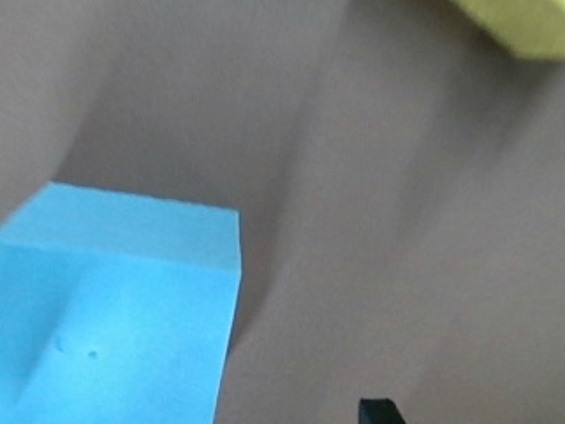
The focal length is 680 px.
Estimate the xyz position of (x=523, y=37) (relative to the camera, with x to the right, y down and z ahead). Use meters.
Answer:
(0.063, -0.046, 0.185)

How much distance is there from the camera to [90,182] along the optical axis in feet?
0.679

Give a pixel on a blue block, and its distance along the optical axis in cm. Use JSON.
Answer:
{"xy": [110, 340], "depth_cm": 15.8}

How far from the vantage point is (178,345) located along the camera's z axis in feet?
0.522

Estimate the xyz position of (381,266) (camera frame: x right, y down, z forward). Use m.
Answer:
(0.030, 0.017, 0.219)

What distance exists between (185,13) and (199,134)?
0.120ft

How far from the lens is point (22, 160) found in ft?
0.668

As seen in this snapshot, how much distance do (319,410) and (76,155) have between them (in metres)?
0.114

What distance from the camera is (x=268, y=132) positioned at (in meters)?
0.207

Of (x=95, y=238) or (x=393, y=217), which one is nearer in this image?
(x=95, y=238)

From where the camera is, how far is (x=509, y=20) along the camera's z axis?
0.181 meters

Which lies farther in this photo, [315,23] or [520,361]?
[520,361]

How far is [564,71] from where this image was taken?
209 mm

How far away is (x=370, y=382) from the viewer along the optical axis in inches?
8.99

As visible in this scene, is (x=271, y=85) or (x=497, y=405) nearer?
(x=271, y=85)

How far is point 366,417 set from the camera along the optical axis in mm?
145

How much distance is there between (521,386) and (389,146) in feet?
0.295

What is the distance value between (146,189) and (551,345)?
0.137 m
